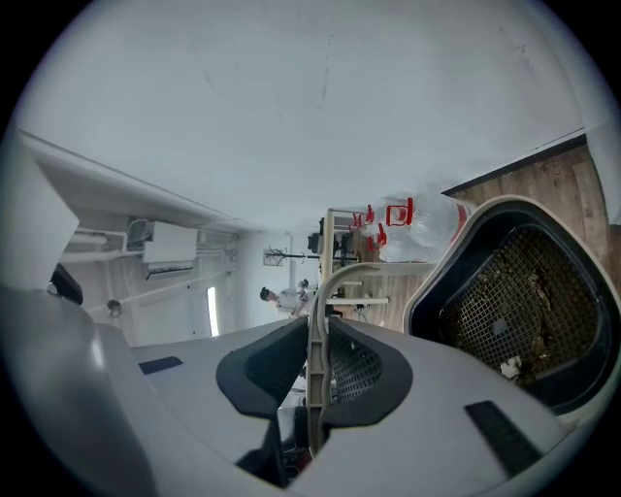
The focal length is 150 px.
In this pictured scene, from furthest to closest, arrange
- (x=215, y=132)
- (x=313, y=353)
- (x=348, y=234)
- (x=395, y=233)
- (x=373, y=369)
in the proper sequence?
(x=348, y=234)
(x=395, y=233)
(x=215, y=132)
(x=313, y=353)
(x=373, y=369)

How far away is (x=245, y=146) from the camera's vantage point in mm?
396

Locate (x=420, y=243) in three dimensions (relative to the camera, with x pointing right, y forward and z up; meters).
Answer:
(0.517, 0.625, 0.004)

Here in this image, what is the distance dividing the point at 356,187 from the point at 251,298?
127.29 inches

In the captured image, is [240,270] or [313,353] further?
[240,270]

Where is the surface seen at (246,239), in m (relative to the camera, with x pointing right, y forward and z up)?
(-1.534, 3.146, 0.107)

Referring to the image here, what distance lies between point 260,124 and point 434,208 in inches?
27.80

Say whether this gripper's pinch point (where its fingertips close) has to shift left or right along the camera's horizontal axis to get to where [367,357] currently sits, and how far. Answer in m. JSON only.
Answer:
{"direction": "right", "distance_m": 0.034}

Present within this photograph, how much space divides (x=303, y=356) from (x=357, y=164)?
1.929 ft

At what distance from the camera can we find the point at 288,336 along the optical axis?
0.083m

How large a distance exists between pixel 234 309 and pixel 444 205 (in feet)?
12.786

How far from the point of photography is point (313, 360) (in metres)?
0.094

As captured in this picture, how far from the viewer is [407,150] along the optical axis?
378mm

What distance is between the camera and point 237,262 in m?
3.111

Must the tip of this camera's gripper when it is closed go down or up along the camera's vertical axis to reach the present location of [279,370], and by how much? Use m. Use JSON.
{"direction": "down", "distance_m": 0.021}

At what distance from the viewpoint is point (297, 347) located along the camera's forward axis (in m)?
0.090

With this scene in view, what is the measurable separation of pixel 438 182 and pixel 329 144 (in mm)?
549

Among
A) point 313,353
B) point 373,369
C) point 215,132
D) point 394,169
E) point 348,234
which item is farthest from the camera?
point 348,234

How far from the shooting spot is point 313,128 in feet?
1.094

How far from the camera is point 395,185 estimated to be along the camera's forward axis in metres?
0.653

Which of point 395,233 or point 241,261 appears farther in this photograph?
point 241,261

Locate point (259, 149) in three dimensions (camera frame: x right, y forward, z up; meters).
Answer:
(-0.184, 0.424, 0.314)

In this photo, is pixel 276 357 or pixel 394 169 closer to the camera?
pixel 276 357

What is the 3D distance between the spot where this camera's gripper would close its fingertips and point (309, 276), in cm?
305.7

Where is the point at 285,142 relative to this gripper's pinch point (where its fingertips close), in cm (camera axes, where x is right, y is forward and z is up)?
(-8.2, 28.7, 36.6)

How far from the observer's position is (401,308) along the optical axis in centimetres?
125.0

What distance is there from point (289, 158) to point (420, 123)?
423mm
